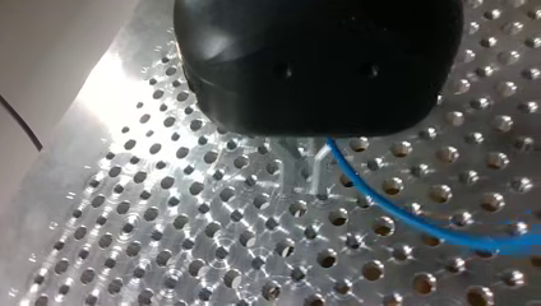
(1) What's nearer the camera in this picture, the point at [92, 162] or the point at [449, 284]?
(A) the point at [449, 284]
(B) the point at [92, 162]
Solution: (A) the point at [449, 284]
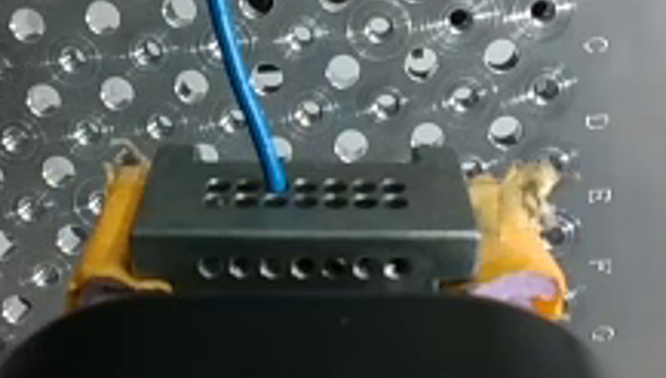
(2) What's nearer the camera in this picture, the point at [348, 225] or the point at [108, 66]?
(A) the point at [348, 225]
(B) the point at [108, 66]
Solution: (A) the point at [348, 225]
